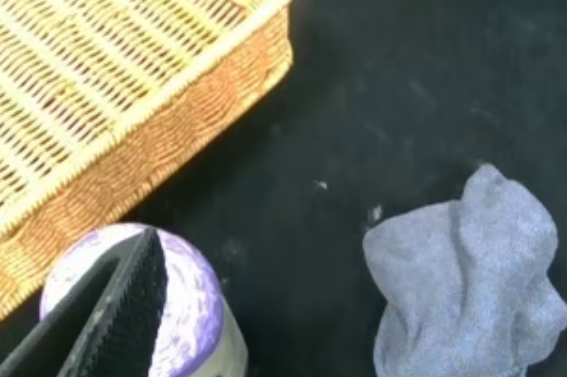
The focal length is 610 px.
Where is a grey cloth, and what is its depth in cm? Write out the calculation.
Location: (477, 317)
Edge pixels: (375, 363), (549, 266)
Apparent size = √((549 - 375)² + (363 - 266)²) = 199 px
Physical size ≈ 9.5 cm
Distance from the camera = focal length × physical size / apparent size = 610 × 9.5 / 199 = 29.1 cm
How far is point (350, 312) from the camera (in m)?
0.325
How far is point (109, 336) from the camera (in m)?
0.095
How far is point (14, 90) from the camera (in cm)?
35.0
